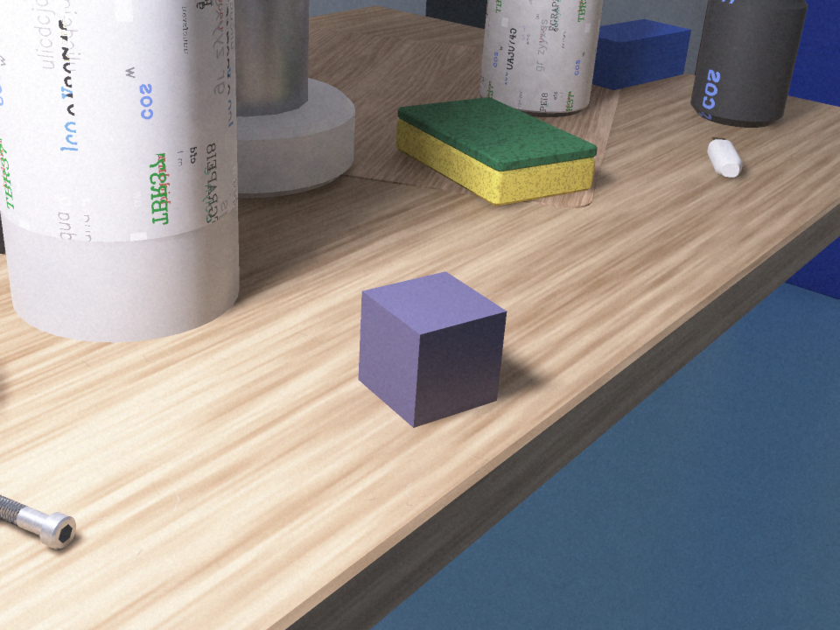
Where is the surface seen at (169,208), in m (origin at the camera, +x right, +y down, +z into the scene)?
(-0.088, -0.037, 0.364)

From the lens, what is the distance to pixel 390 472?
1.044 feet

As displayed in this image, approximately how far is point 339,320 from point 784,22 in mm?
400

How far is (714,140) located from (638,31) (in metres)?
0.187

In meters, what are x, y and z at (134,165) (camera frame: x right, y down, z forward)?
(-0.097, -0.051, 0.351)

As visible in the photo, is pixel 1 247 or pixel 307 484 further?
pixel 1 247

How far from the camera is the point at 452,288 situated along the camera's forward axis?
0.356 meters

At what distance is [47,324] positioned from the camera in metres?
0.380

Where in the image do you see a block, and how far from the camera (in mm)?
(430, 347), 330 mm

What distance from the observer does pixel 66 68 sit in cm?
33.3

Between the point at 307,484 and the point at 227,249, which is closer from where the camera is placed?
the point at 307,484

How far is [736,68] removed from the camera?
0.663 m

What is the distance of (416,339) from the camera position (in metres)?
0.327

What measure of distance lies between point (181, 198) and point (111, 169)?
0.027 metres

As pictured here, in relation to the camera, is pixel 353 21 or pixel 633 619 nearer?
pixel 353 21

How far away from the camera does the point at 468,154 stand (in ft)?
1.742

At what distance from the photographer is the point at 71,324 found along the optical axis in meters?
0.376
